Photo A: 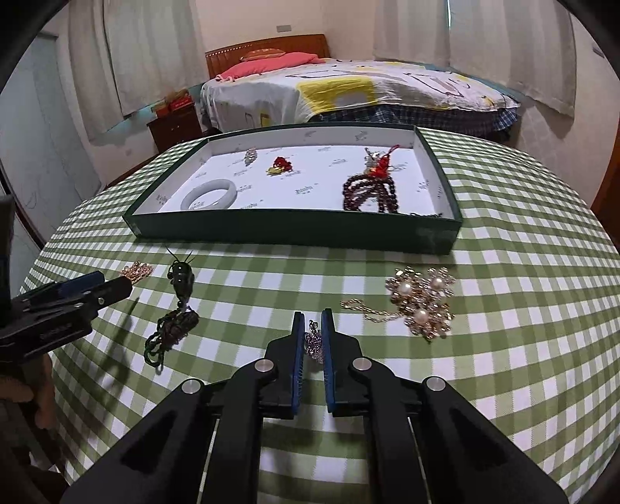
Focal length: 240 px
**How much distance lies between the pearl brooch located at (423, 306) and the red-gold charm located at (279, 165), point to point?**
8.9 in.

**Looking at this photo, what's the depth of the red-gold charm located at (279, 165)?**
10.6 in.

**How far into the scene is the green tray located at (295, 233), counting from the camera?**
6.9 in.

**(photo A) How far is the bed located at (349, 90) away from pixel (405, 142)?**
12.8 in.

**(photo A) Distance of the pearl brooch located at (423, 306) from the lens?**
5.0 in.

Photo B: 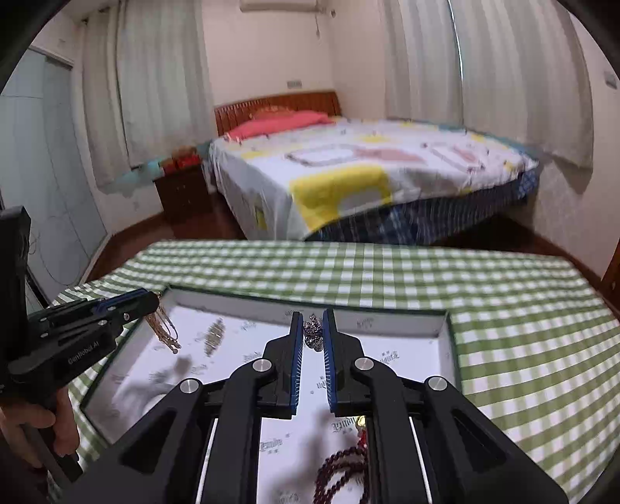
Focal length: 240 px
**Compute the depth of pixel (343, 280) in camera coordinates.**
12.5 in.

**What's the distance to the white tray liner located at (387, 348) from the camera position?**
7.9 in.

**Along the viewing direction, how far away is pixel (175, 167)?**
68.5 in.

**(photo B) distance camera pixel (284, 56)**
73.3 in.

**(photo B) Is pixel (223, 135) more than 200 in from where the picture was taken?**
No.

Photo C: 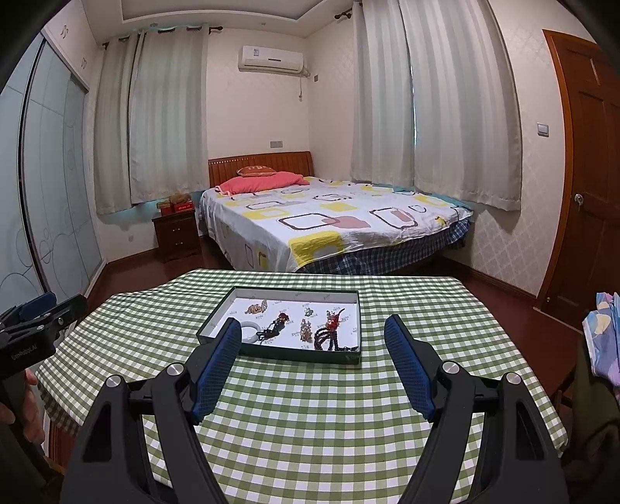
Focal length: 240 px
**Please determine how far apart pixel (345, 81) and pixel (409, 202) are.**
69.7 in.

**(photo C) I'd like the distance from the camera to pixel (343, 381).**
14.4 in.

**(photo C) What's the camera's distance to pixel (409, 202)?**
57.7 in.

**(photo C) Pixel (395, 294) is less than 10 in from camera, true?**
No.

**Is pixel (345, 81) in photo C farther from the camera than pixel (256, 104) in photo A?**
Yes.

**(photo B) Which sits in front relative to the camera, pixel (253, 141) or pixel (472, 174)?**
Pixel (472, 174).

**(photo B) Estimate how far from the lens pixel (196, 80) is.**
60.4 in.

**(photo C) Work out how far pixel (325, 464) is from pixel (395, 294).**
19.1 in.

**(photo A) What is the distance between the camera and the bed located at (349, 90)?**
18.7 in.

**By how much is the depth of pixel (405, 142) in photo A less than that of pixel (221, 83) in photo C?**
71.2 in.

